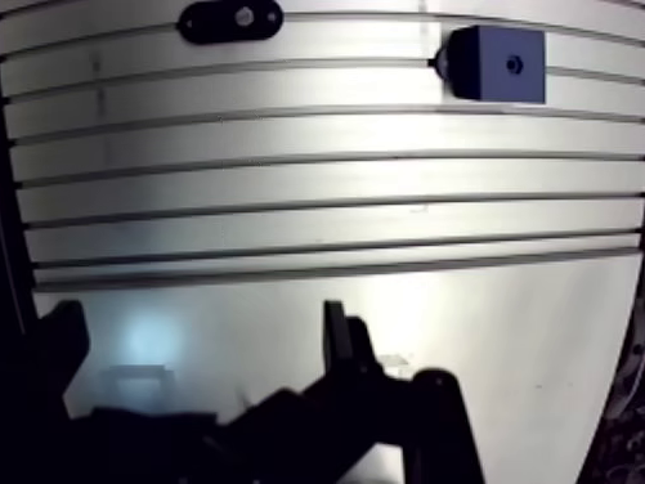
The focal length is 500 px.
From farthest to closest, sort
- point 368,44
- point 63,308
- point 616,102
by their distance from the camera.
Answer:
point 616,102, point 368,44, point 63,308

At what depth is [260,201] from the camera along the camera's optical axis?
0.52 meters

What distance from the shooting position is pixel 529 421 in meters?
0.65

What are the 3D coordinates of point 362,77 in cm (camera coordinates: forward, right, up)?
(49.1, 4.3, 17.0)

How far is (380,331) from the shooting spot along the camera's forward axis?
1.870 ft

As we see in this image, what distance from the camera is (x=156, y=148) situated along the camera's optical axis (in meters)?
0.49

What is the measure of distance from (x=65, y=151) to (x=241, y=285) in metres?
0.25

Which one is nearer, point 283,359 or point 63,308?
point 63,308

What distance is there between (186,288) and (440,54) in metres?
0.37

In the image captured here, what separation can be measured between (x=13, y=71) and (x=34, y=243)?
20.5 centimetres

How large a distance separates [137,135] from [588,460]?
2.24 m

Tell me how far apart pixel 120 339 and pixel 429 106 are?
44.2 centimetres

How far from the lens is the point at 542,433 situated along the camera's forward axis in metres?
0.66

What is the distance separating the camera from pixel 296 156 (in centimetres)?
51.6

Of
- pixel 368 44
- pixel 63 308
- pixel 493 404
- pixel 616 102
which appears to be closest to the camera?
pixel 63 308

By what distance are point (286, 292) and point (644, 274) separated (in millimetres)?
503

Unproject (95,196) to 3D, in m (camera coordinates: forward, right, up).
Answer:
(0.502, -0.249, 0.052)

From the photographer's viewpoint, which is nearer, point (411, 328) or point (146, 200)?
point (146, 200)

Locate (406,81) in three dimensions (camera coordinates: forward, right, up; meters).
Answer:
(0.496, 0.089, 0.168)

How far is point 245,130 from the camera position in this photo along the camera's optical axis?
49.8 centimetres

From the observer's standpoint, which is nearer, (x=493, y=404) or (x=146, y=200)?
(x=146, y=200)

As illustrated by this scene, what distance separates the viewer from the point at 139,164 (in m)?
0.50

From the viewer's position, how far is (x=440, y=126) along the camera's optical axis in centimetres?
51.5
